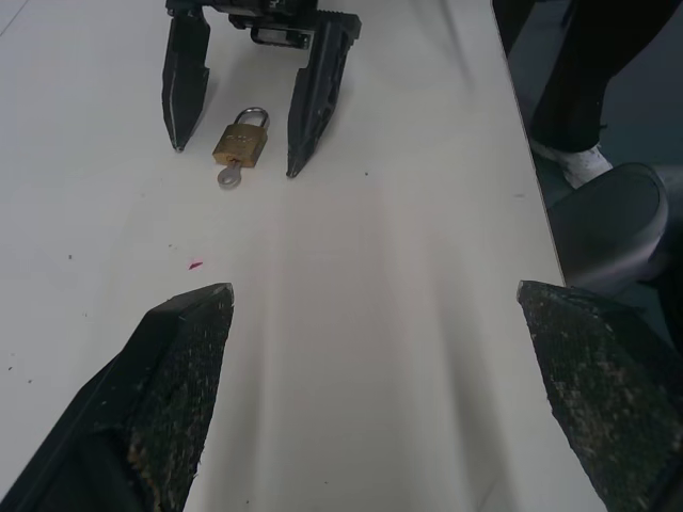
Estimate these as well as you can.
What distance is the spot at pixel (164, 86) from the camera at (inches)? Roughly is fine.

It's roughly 9in from the lens.

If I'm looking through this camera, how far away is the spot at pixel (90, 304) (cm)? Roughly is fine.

Its depth is about 20cm.

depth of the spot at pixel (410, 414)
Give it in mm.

Maybe 155mm.

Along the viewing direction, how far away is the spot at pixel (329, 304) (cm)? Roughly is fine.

It's 18cm away.

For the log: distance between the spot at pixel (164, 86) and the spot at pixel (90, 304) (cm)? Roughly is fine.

~12cm

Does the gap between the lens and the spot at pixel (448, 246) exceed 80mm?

Yes

